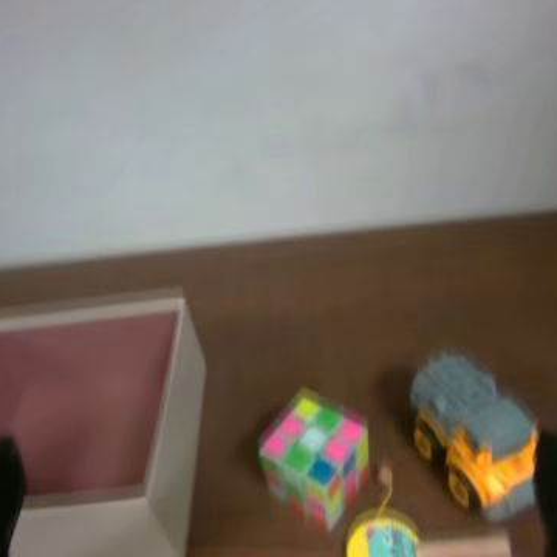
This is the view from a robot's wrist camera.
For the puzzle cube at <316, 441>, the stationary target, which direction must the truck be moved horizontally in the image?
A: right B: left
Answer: B
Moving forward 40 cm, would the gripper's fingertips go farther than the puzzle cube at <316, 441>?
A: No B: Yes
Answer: B
